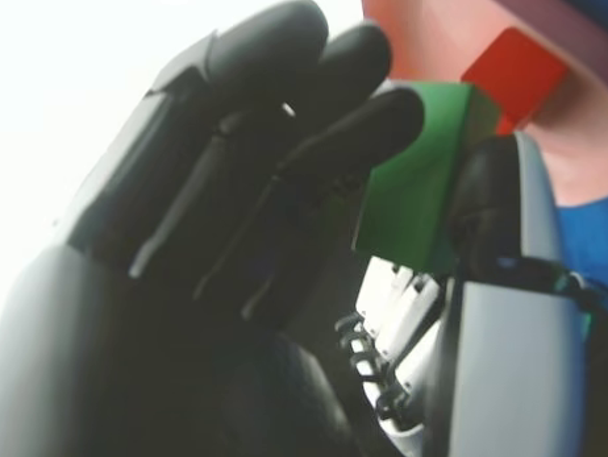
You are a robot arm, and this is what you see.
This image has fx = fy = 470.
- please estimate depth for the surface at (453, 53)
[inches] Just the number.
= 10
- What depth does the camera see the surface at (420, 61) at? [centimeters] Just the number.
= 28
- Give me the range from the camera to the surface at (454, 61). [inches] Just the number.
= 10
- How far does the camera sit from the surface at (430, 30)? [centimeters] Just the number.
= 25
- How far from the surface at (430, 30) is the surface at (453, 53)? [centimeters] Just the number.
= 2
